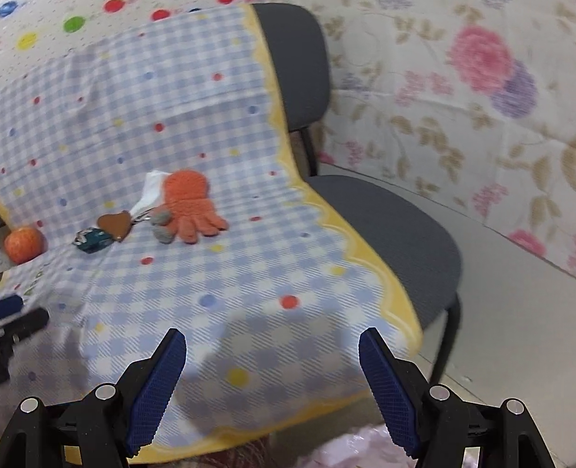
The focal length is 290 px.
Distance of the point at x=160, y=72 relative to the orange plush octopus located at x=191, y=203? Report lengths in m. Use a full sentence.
The orange plush octopus located at x=191, y=203 and the point at x=160, y=72 are 0.246 metres apart.
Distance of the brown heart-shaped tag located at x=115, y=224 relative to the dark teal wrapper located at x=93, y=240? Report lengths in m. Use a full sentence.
The dark teal wrapper located at x=93, y=240 and the brown heart-shaped tag located at x=115, y=224 are 0.054 metres apart.
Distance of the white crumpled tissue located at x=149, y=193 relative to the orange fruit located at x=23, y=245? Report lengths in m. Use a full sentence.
The orange fruit located at x=23, y=245 and the white crumpled tissue located at x=149, y=193 are 0.266 metres apart.
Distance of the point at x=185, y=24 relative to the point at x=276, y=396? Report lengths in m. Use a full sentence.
The point at x=276, y=396 and the point at x=185, y=24 are 0.573 metres apart.
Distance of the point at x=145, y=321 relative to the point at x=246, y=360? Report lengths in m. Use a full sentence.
The point at x=246, y=360 and the point at x=145, y=321 are 0.099 metres apart.
